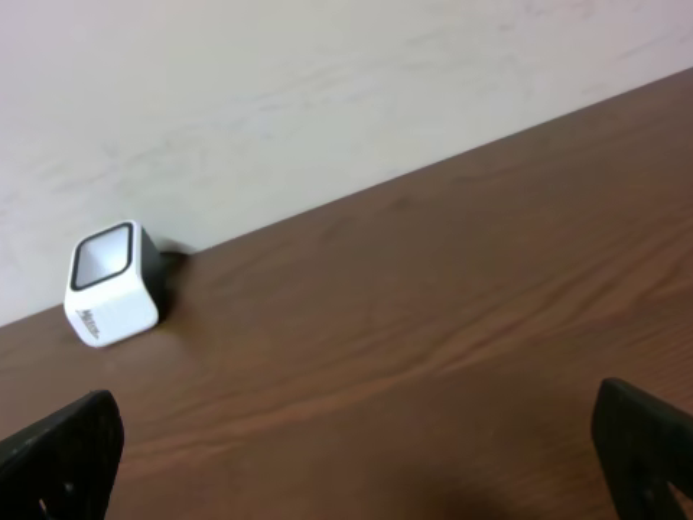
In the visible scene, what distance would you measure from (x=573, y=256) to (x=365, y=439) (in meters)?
0.21

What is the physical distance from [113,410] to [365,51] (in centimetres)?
51.7

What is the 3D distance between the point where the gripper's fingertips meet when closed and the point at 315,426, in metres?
0.23

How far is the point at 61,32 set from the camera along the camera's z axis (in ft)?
1.60

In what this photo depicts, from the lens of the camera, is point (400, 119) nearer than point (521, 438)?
No

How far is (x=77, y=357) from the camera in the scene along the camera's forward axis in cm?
49.9

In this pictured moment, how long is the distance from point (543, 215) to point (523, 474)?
254 millimetres

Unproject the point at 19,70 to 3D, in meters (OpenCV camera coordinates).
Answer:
(-0.353, -0.205, 0.500)

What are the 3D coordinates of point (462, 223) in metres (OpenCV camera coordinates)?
(0.114, -0.036, 0.459)

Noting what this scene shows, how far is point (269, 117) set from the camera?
0.55 meters

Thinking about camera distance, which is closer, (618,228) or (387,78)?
(618,228)

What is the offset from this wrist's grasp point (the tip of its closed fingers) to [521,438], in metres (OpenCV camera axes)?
(0.096, 0.063, 0.160)

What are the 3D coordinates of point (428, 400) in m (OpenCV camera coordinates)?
(0.052, 0.090, 0.298)

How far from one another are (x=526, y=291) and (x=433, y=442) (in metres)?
0.14

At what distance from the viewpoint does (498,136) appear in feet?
1.96

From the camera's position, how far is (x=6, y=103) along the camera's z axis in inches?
20.24

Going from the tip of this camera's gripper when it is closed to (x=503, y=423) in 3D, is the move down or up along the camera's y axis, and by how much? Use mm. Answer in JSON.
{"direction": "down", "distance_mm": 59}

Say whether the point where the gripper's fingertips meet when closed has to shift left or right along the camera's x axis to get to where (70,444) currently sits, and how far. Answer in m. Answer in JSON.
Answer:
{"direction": "left", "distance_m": 0.047}

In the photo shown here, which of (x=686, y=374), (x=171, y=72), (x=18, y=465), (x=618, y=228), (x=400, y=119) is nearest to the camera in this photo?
(x=18, y=465)

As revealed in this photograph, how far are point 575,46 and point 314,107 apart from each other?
1.054ft

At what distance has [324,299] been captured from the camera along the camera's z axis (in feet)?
1.42

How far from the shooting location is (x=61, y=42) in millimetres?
493

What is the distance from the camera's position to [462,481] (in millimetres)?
247

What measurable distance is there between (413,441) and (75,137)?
0.51m

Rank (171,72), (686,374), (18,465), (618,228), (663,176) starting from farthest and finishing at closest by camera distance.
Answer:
1. (171,72)
2. (663,176)
3. (618,228)
4. (686,374)
5. (18,465)

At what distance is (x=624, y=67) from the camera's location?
573mm

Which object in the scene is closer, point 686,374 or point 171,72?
point 686,374
